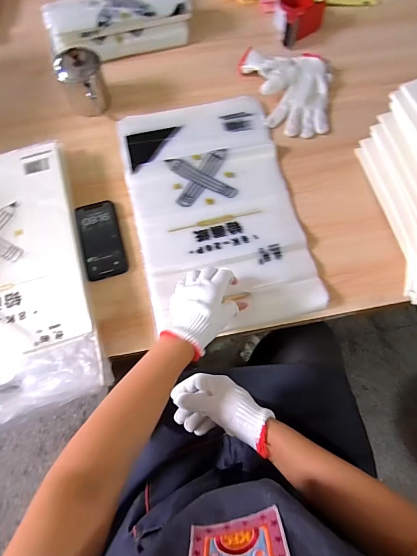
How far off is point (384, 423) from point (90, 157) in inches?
54.90

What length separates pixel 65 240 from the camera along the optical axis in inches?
22.67

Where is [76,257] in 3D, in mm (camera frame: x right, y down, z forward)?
(-221, -34, 568)

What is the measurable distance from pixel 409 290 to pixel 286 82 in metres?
0.49

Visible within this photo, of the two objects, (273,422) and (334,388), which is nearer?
(273,422)

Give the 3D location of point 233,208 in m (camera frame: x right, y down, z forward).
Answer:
(0.048, -0.134, 0.651)

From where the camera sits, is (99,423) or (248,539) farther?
(99,423)

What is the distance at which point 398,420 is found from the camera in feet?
4.46

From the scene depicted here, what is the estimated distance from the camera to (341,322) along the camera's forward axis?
4.692 feet

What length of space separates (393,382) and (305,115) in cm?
118.0

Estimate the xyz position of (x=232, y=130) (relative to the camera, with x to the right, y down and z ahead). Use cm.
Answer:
(5.1, -30.8, 71.1)

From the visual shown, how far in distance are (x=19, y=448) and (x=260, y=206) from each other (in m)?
1.30

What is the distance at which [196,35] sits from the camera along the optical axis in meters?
0.84

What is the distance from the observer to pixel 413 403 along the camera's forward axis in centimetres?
140.0

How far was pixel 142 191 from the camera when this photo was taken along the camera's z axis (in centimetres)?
66.1

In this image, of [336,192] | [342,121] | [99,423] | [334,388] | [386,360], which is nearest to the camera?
[99,423]

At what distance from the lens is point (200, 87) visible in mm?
799

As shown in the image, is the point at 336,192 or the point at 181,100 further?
the point at 181,100

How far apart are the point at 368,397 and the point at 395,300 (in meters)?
0.91

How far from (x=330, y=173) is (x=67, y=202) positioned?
1.670ft

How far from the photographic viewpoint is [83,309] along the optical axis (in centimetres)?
53.3

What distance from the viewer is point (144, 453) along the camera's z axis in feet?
1.72

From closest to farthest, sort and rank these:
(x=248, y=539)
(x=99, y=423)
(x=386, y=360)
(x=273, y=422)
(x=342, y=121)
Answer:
(x=248, y=539), (x=99, y=423), (x=273, y=422), (x=342, y=121), (x=386, y=360)
